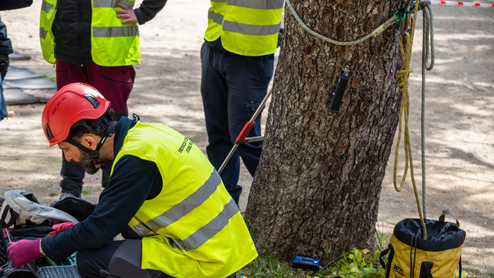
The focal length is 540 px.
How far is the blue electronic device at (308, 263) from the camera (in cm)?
355.1
